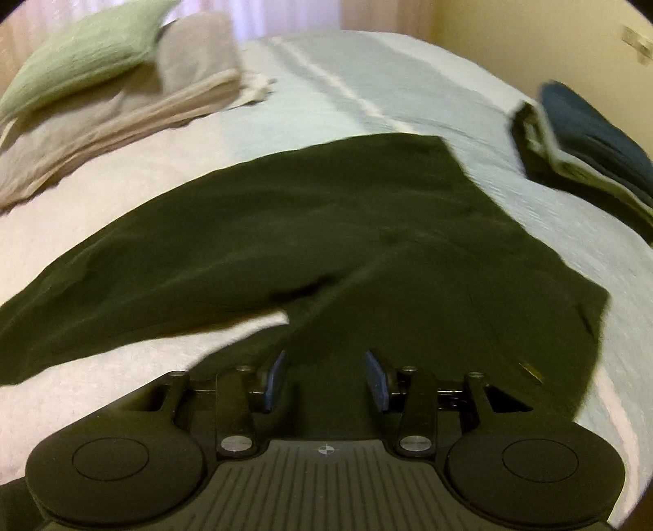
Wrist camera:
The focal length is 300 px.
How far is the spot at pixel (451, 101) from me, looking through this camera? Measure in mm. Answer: Approx. 465 millimeters
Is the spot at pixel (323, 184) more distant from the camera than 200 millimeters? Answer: Yes
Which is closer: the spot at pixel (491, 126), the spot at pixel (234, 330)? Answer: The spot at pixel (234, 330)
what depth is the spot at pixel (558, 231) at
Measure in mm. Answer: Approx. 281 millimeters
